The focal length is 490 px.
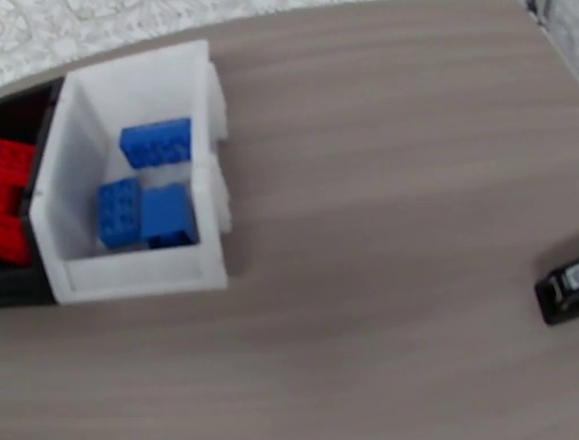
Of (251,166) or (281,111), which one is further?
(281,111)

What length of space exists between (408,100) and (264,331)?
0.760ft

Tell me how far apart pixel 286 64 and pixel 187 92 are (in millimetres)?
109

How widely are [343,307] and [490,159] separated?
0.171 meters

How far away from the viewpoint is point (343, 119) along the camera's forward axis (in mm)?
390

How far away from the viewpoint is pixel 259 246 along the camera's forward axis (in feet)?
1.098

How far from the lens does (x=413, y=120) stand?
38.2cm

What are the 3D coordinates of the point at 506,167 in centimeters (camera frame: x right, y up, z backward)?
(17.3, 4.3, -34.8)

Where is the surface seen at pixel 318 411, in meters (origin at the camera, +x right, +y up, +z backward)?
(0.019, -0.113, -0.270)

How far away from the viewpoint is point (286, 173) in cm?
36.6

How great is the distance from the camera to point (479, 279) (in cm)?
30.4

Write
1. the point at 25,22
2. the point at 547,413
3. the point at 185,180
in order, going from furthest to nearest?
the point at 25,22 > the point at 185,180 > the point at 547,413

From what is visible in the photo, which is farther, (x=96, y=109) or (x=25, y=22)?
(x=25, y=22)

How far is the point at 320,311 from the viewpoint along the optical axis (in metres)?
0.305

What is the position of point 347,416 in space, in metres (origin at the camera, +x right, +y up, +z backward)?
(0.037, -0.115, -0.267)

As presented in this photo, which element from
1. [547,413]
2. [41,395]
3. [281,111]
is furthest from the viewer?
[281,111]

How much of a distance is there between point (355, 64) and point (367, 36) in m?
0.049

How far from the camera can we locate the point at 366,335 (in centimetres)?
29.3

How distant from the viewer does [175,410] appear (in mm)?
278

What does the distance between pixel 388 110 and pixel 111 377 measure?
11.76 inches

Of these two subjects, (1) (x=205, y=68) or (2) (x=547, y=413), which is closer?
(2) (x=547, y=413)

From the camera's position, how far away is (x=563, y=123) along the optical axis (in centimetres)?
36.9

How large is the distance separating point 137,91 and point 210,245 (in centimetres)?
16.5
